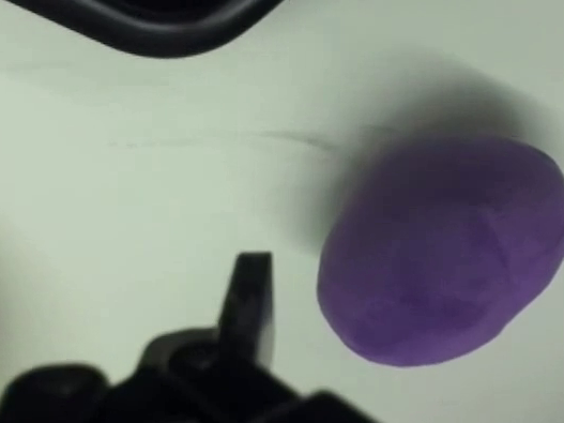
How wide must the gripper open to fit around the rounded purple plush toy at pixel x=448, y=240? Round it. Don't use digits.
Nine centimetres
